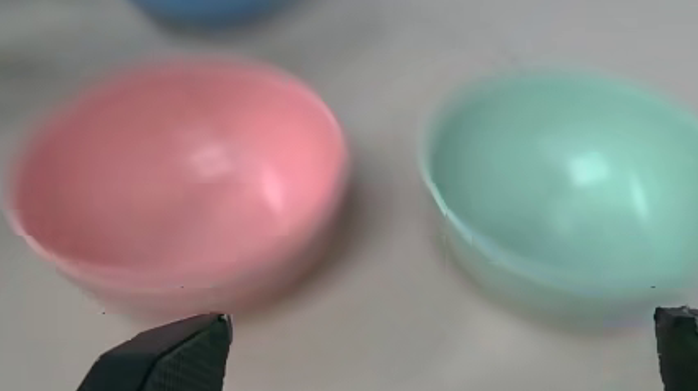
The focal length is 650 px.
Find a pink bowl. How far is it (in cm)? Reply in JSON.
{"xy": [184, 188], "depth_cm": 31.0}
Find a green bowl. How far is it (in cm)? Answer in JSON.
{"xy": [587, 197], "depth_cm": 31.6}
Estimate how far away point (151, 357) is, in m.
0.07
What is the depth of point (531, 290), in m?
0.26
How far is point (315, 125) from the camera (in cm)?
29.2
